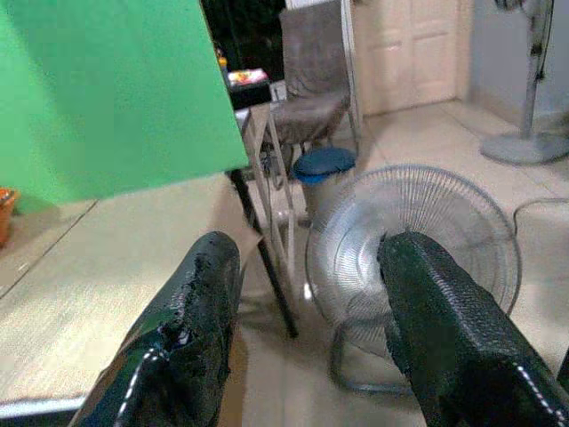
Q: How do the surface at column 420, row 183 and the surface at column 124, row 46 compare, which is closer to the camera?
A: surface at column 124, row 46
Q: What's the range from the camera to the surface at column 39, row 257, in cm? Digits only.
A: 46.6
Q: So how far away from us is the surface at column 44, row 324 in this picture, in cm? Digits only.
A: 34.1
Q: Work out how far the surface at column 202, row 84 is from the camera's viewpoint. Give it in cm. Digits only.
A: 48.9
